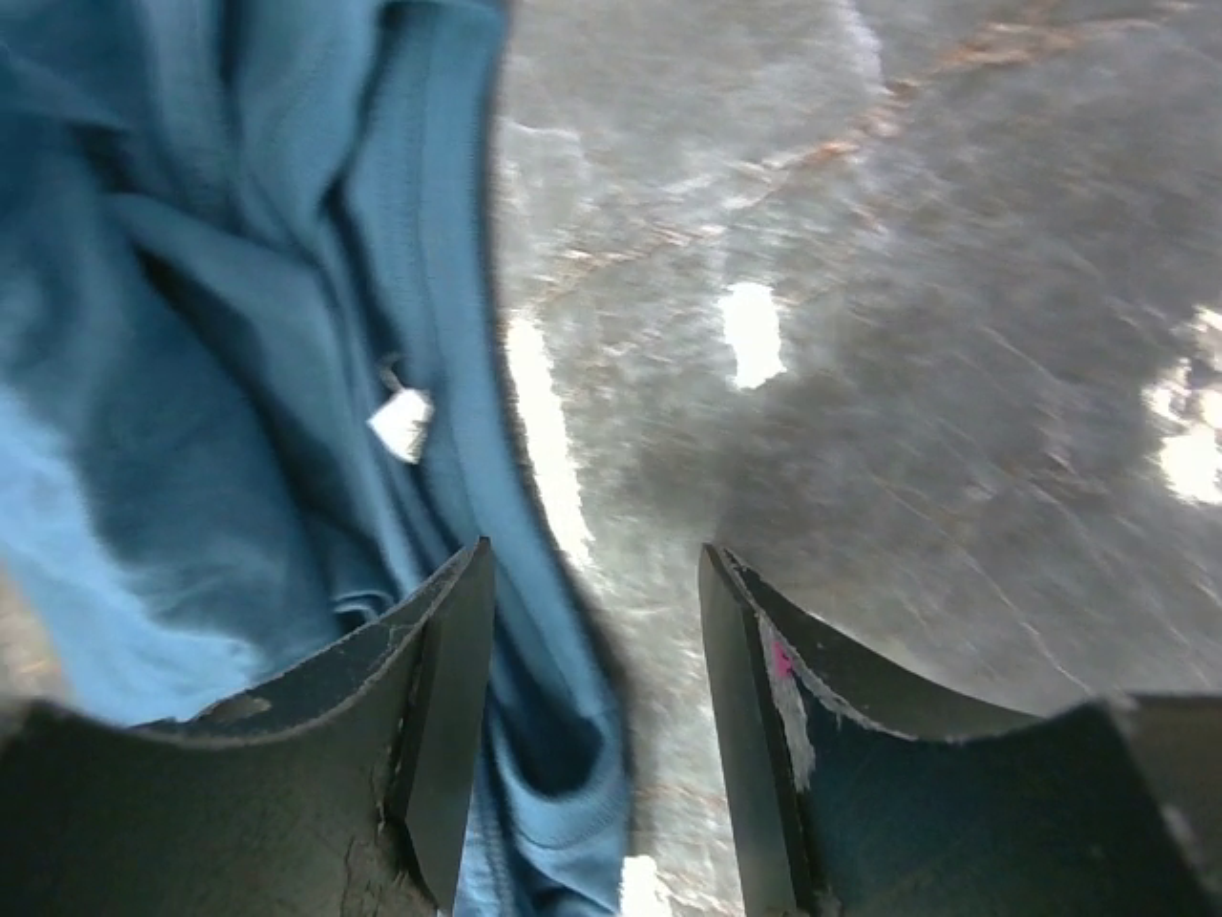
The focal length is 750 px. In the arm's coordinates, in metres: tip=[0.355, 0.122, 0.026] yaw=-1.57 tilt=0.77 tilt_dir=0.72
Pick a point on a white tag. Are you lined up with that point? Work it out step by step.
White tag: at (400, 425)
Going straight down, the gripper lands at: (635, 538)
Error right in the image ≈ -0.053 m
Error up in the image ≈ 0.021 m
Image right, in the arm's axes = (cos(yaw), sin(yaw)) = (cos(-1.57), sin(-1.57)) = (0.001, -1.000)
Image up, in the arm's axes = (-sin(yaw), cos(yaw)) = (1.000, 0.001)
Move = error right × image right + error up × image up = -0.053 × (0.001, -1.000) + 0.021 × (1.000, 0.001) = (0.021, 0.053) m
Goal = tip + move = (0.355, 0.122) + (0.021, 0.053) = (0.376, 0.175) m
Length of the move = √(0.021² + 0.053²) = 0.057 m
Lined up (within 0.02 m)? 0.057 ≥ 0.02, so no
